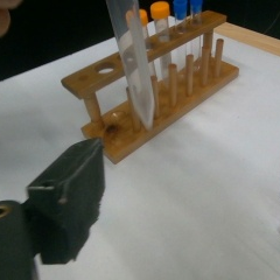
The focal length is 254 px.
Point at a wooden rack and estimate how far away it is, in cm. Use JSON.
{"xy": [167, 99], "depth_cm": 33.4}
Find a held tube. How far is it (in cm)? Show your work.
Position in the image: (134, 64)
Edges: (123, 66), (147, 60)
Size in the image = √((147 − 123)² + (66 − 60)²) = 25 px
Physical size ≈ 1.5 cm
Distance = focal length × physical size / size in the image = 254 × 1.5 / 25 = 15.2 cm
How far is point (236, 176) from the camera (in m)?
0.266
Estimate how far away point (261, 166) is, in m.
0.274
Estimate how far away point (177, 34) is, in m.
0.315
